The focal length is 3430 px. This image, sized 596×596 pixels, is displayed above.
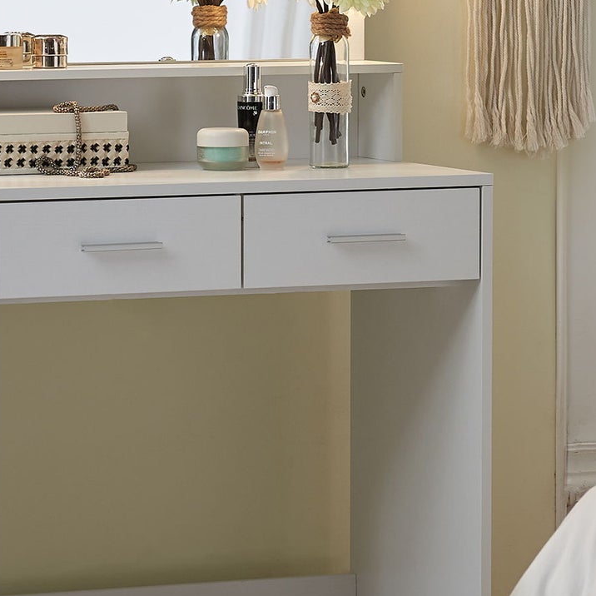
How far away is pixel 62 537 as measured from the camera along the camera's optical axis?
19.6 ft

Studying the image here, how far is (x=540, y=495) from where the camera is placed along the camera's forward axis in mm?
6460

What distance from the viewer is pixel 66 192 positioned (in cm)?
499

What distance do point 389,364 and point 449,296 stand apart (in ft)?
1.22

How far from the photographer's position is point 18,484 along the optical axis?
5.92 metres

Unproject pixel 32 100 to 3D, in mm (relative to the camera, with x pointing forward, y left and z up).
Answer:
(5725, 444, 330)

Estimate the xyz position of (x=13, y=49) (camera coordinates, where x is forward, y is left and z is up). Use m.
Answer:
(5.58, 0.46, 0.40)

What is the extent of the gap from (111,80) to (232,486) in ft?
2.71

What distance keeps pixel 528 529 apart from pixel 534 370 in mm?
307

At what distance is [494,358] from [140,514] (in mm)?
765

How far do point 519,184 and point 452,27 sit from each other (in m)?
0.33

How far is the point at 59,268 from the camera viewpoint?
16.4ft

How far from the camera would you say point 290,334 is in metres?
6.19

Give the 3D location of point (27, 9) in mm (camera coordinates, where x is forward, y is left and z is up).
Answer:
(5770, 457, 486)

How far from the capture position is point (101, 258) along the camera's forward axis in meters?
5.04

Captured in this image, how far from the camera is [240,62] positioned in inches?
233

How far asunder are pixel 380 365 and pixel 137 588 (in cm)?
57

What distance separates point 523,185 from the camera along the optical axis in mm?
6364
